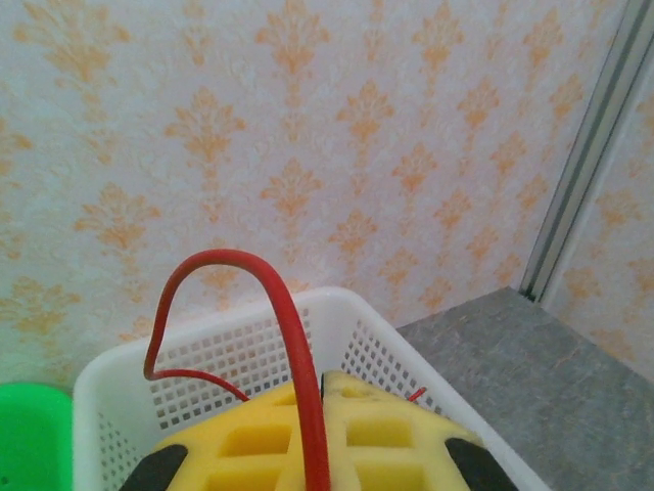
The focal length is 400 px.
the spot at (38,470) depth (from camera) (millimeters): 318
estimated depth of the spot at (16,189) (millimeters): 261
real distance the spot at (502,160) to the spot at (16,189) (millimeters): 476
